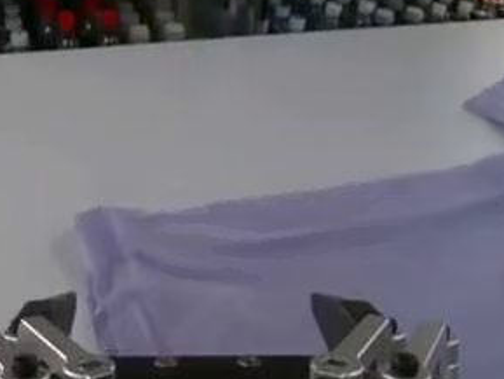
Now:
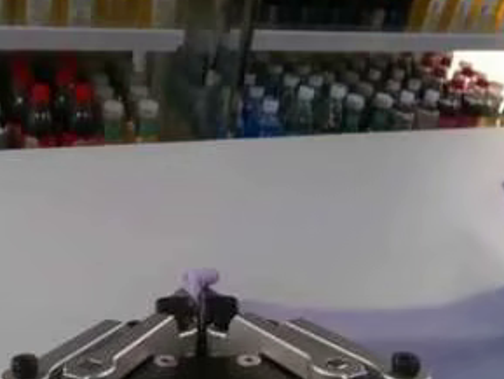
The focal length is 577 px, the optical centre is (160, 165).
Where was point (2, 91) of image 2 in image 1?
[30, 21]
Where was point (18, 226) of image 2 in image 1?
[51, 115]
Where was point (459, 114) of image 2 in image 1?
hidden
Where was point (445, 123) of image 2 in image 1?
hidden
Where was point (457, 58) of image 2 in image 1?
out of view
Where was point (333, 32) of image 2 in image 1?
out of view
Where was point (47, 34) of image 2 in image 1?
out of view
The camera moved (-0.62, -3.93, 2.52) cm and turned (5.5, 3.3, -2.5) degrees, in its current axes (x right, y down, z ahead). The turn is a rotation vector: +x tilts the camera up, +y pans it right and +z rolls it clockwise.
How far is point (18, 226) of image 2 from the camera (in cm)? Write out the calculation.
Same point in image 1: (51, 115)
Lens distortion: small
Without the rotation = (51, 115) rotated by (-5.5, -3.3, 2.5) degrees = (18, 165)
Parallax in y = 165 − 226 = -61 px
Pixels from centre = 165 − 165 = 0 px
Depth = (focal length × move down − pixels from centre × move ahead) ÷ parallax = (577 × (-3.93) − 0 × 2.52) ÷ (-61) = (-2267.61 − 0) ÷ (-61) = -2267.61 ÷ (-61) = 37.2 cm
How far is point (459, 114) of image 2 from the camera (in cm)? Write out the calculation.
Same point in image 1: hidden, so can't triangulate
Depth by eye ≈ 133.2 cm
